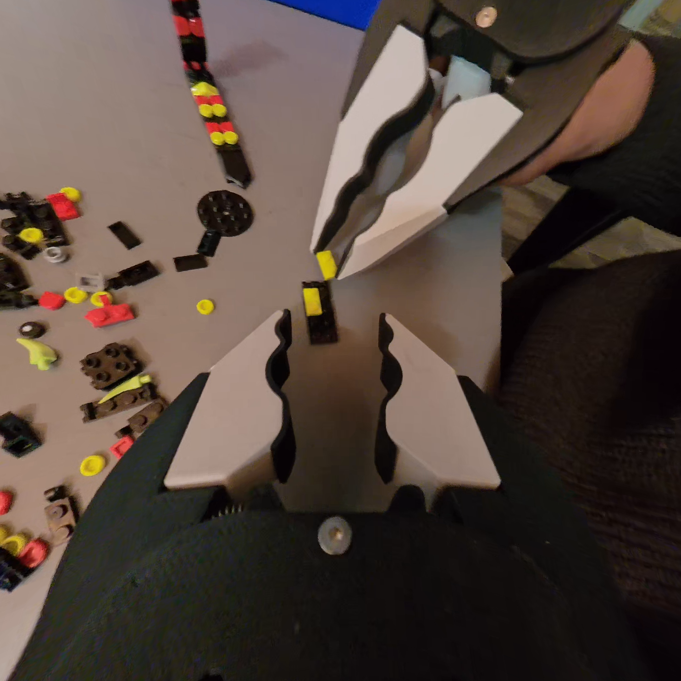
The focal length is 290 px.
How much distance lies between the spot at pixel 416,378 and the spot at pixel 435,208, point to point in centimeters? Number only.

8.2

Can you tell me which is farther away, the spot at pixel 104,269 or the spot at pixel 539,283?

spot at pixel 539,283

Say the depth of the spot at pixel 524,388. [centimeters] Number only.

16.3

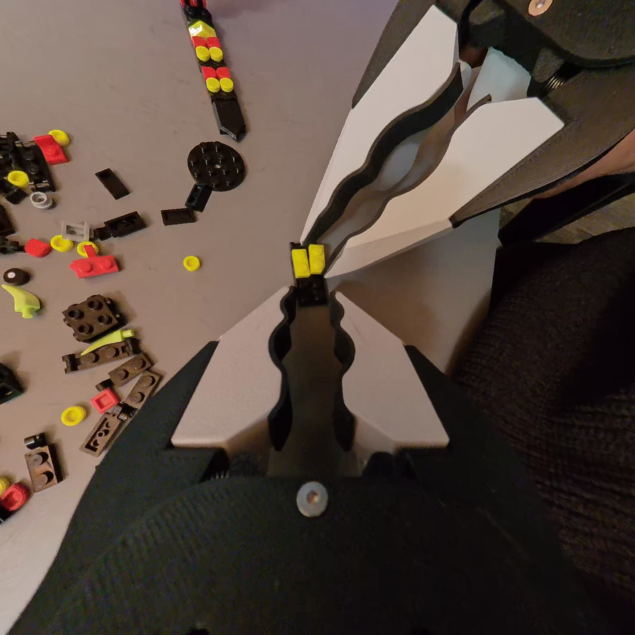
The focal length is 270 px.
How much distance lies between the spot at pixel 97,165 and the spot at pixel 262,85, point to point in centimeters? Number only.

11.9

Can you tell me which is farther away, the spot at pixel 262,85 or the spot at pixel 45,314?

spot at pixel 262,85

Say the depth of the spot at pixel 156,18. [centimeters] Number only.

17.4

